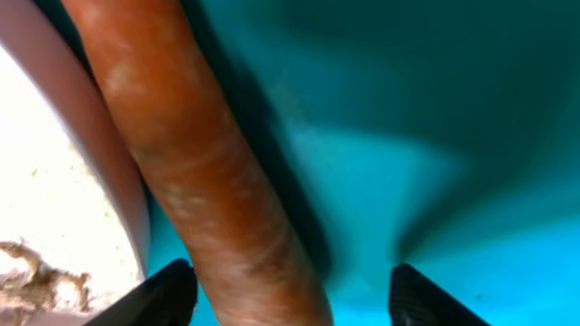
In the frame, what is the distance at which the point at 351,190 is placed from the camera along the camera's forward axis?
0.294ft

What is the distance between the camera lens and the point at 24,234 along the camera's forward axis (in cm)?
9.7

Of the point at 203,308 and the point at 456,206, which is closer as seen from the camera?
the point at 456,206

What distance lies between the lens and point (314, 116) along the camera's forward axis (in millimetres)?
78

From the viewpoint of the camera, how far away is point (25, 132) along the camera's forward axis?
0.073 meters

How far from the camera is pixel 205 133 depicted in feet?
0.223

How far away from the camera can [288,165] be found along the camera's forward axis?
0.087 metres

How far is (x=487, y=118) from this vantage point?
7.2 centimetres

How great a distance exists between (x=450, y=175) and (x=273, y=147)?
4.2cm

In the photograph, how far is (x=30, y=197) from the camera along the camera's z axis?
87 mm

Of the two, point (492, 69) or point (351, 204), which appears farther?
point (351, 204)

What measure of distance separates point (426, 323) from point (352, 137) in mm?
42

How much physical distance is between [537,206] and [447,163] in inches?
1.04

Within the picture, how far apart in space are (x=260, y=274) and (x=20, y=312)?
103 millimetres

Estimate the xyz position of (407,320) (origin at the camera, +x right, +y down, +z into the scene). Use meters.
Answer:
(0.027, 0.037, 0.082)

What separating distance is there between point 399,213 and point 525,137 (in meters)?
0.034

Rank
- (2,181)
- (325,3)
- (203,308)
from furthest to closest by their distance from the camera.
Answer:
1. (203,308)
2. (2,181)
3. (325,3)

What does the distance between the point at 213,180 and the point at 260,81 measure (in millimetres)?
23

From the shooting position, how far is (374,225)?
0.097m

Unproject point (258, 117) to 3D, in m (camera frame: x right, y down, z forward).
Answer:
(-0.007, -0.010, 0.080)

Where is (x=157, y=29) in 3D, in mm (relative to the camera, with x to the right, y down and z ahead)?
(-23, -23, 61)

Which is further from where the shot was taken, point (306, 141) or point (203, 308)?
point (203, 308)

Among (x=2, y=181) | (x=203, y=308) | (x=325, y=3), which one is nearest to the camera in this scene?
(x=325, y=3)
